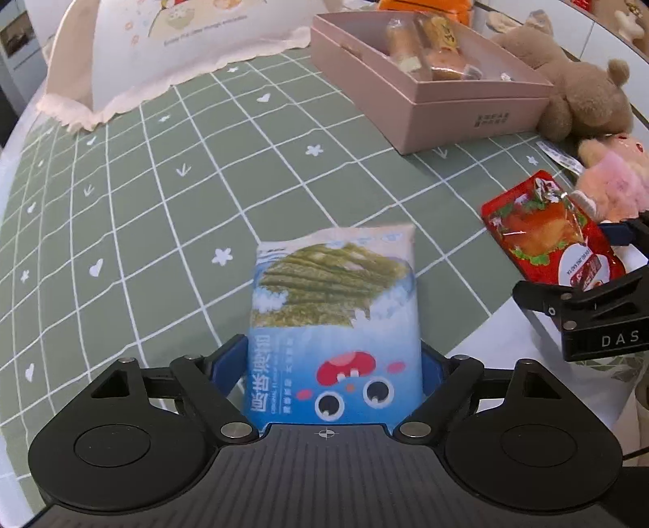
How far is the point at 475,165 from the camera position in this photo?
227mm

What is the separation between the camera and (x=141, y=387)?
69mm

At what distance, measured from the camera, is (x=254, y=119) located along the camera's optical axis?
0.25 metres

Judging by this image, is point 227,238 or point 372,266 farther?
point 227,238

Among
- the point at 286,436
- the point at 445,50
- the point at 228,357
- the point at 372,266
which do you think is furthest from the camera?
the point at 445,50

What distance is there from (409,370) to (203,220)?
162mm

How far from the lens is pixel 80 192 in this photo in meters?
0.22

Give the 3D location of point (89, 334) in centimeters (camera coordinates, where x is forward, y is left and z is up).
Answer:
(15.6, 16.1, -4.5)

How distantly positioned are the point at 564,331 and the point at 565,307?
2.3 cm

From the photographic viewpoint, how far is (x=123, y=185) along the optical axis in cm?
21.8

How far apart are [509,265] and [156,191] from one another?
0.894ft

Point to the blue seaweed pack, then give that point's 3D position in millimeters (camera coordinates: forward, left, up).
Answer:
[333,321], at (136, -3, -24)

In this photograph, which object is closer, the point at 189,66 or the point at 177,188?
the point at 177,188

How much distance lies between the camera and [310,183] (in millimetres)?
212

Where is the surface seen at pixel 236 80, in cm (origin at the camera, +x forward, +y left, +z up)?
(28.9, 10.2, 21.4)

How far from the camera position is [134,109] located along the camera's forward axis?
0.911 ft

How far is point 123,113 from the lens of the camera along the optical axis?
277 mm

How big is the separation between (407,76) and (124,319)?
25.0cm
